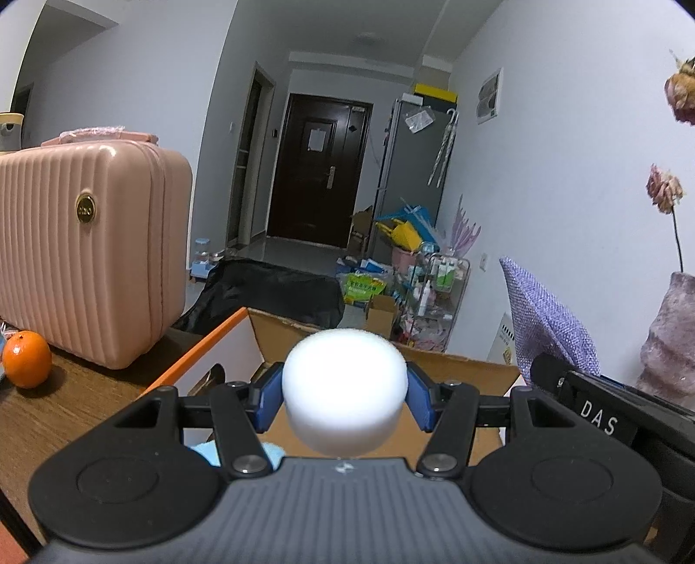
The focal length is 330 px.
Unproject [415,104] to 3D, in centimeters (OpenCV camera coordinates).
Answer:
(59.9, -159.3, 243.3)

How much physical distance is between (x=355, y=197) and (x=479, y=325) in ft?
10.74

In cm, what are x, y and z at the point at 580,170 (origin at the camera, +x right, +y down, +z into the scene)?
(80.2, -40.8, 84.2)

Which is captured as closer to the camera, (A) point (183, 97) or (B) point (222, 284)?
(B) point (222, 284)

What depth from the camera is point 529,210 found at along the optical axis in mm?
1198

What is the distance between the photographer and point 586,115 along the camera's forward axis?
0.77 metres

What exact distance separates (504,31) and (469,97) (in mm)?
714

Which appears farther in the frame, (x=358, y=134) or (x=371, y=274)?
(x=358, y=134)

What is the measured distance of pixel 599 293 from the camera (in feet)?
2.36

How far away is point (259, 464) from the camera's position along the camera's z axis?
0.06 meters

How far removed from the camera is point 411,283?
2.13 m

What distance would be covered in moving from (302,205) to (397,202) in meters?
2.10

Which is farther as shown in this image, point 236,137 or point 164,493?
point 236,137

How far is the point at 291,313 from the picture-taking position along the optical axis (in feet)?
3.48

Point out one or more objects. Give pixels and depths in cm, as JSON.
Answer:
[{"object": "white foam ball", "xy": [345, 386], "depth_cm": 11.7}, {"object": "cardboard box", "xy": [278, 330], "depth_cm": 34.9}]

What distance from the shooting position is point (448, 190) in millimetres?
2500

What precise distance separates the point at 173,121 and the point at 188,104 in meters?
0.19

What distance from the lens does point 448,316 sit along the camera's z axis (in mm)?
1894
